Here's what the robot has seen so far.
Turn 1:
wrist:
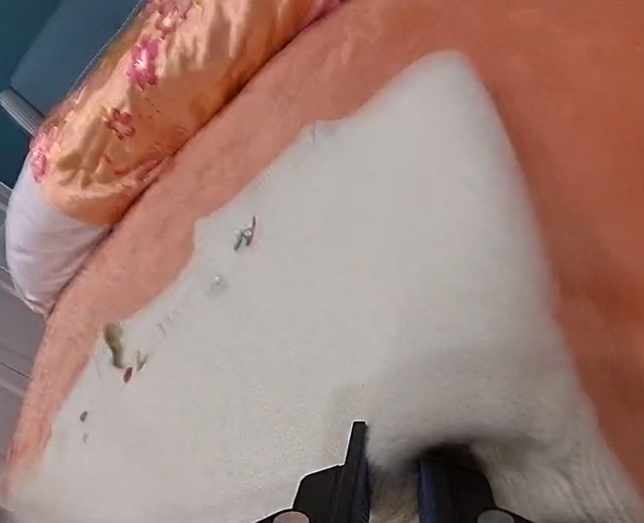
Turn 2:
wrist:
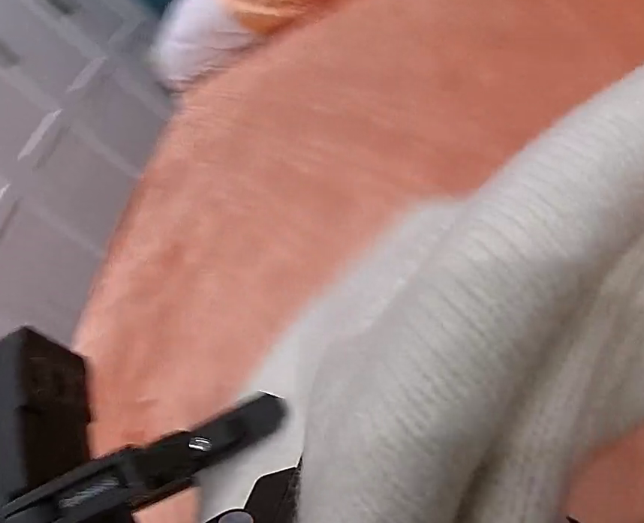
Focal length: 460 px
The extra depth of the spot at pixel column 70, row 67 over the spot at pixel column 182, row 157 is six hundred twenty-nine millimetres.
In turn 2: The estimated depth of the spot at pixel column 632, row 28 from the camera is three hundred fifty-four millimetres.
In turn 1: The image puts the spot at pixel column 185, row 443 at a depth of one hundred ninety-six millimetres.
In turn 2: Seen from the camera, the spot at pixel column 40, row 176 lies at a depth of one thousand three hundred sixty millimetres.
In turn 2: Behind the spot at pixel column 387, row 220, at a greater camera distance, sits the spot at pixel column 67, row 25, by one thousand one hundred forty-one millimetres.
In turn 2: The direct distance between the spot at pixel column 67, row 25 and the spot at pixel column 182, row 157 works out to one thousand three hundred fifteen millimetres.
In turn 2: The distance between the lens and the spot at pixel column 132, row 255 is eight hundred three millimetres.
